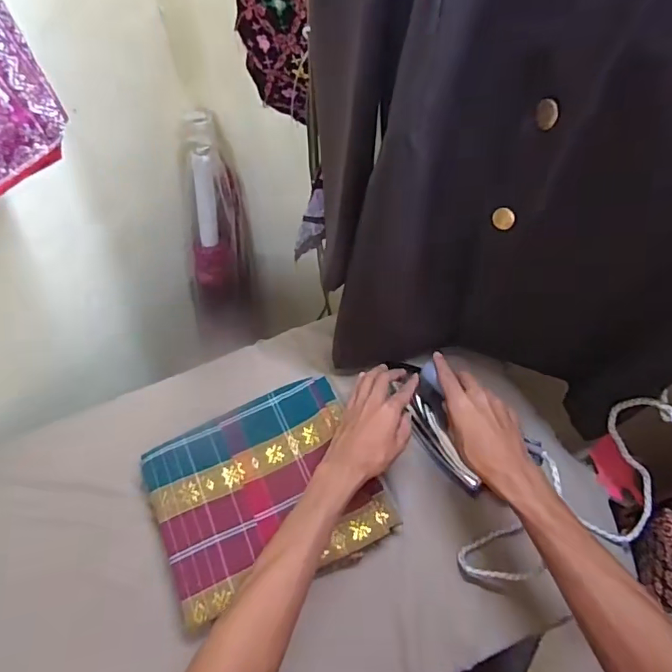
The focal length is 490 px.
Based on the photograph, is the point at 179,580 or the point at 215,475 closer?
the point at 179,580

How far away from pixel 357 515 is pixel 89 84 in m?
0.63

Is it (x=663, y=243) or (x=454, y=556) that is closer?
(x=663, y=243)

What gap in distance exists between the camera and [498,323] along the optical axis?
0.56 metres

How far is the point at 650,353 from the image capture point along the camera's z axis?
488mm

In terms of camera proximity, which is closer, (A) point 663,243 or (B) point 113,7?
(A) point 663,243

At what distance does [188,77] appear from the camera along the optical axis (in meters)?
0.73

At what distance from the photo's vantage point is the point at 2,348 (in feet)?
2.25

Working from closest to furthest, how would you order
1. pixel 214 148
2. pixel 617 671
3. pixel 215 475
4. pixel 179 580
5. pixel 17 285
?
1. pixel 617 671
2. pixel 179 580
3. pixel 215 475
4. pixel 17 285
5. pixel 214 148

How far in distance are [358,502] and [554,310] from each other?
30.4cm

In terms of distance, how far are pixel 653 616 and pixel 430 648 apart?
0.23 m

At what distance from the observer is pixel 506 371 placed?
698mm

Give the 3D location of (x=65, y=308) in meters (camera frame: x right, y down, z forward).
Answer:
(-0.434, -0.044, 0.761)

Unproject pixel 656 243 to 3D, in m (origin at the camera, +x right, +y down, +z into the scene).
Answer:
(0.272, -0.080, 0.426)

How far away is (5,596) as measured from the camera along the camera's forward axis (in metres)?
0.58

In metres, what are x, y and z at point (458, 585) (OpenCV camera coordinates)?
(0.137, 0.282, 0.558)

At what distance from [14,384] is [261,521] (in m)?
0.46

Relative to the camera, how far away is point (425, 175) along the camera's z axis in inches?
16.22

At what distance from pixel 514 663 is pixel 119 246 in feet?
3.16

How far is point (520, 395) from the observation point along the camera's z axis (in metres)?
0.68

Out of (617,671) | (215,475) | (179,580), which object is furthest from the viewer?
(215,475)

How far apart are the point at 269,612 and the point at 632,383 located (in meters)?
0.42

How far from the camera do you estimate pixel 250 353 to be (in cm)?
72.1
